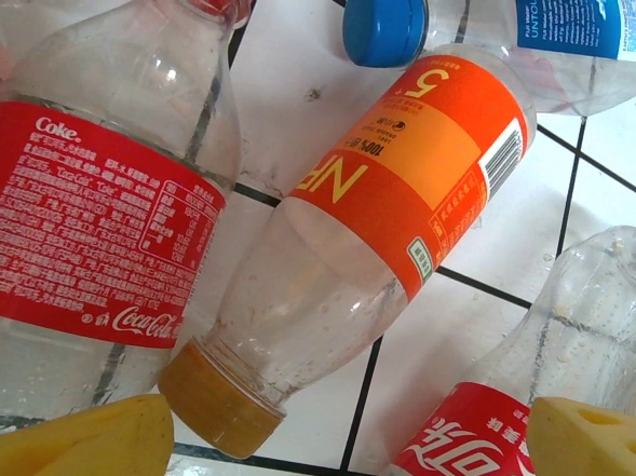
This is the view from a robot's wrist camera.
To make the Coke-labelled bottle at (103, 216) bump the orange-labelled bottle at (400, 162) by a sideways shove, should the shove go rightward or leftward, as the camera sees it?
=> rightward
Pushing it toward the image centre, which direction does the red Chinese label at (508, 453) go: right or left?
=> left
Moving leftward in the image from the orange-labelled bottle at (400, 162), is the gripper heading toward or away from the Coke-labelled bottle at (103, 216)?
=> toward
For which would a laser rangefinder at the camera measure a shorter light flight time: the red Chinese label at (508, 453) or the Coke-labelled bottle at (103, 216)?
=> the Coke-labelled bottle
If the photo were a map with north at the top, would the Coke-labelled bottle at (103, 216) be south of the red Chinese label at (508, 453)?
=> no
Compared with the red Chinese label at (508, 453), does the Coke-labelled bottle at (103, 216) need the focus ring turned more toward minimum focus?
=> yes
